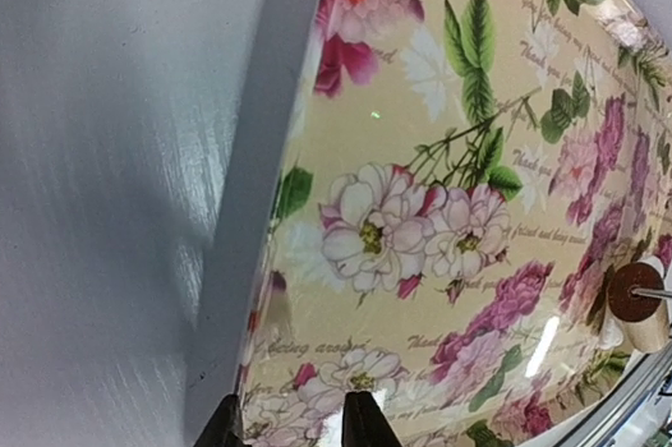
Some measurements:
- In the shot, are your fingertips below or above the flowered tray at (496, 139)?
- below
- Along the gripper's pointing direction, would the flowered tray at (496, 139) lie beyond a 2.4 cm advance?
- yes
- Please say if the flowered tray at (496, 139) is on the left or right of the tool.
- right
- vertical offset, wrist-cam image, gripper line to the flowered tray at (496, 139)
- 4.7 cm up
